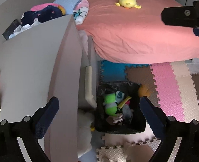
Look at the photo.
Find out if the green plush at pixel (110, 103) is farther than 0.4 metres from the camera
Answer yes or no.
Yes
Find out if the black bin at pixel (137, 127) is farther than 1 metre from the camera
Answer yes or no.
No
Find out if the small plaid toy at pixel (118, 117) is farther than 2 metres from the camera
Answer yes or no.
No
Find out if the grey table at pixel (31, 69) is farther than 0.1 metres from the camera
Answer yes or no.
Yes
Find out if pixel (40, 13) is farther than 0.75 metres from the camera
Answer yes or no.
No
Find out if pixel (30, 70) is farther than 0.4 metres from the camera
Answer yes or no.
No
